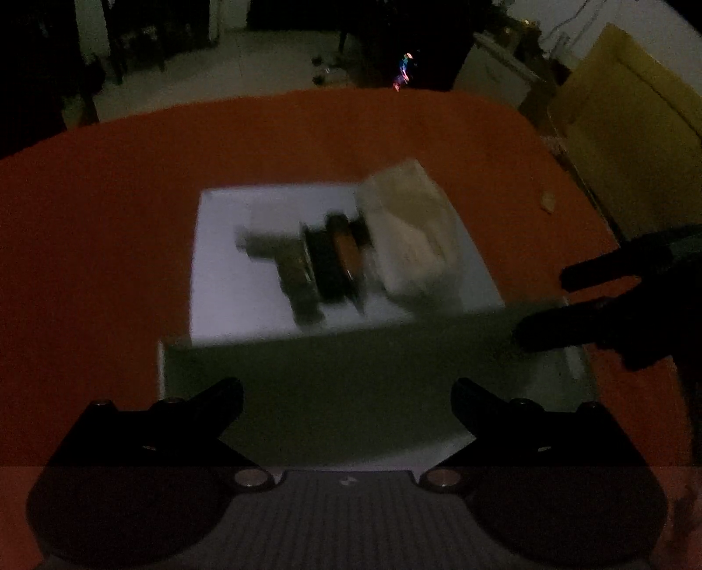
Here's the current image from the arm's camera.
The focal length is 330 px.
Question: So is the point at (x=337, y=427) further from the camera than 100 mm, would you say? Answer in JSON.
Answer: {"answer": true}

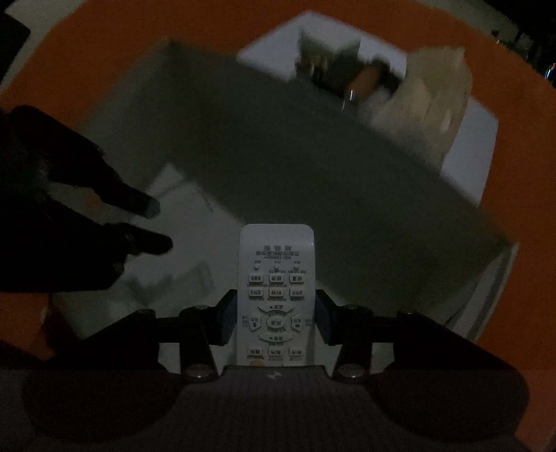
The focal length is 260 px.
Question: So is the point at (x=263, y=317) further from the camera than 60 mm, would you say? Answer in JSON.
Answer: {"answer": true}

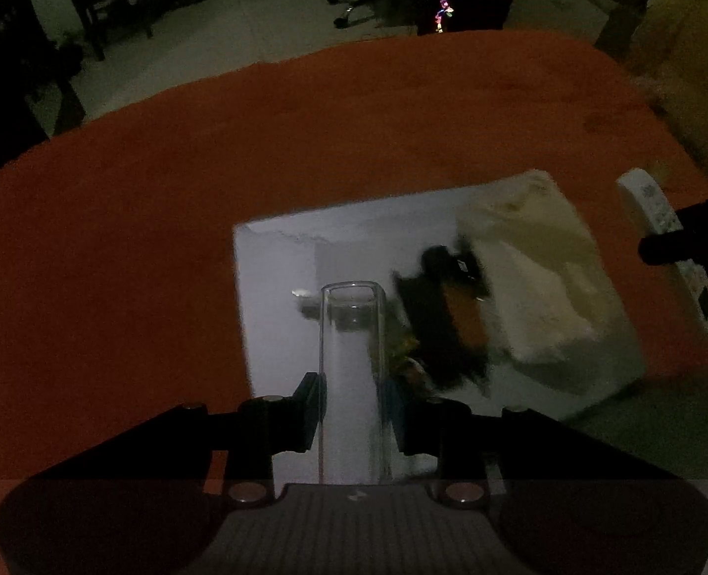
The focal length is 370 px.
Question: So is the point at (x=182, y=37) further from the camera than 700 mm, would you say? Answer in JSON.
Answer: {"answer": true}

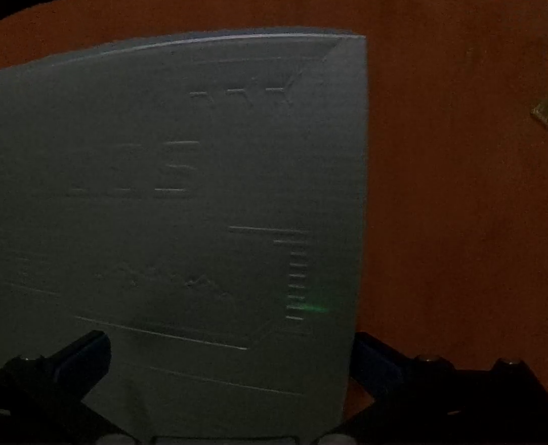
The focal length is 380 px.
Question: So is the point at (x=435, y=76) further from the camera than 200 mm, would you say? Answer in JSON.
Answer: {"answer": true}

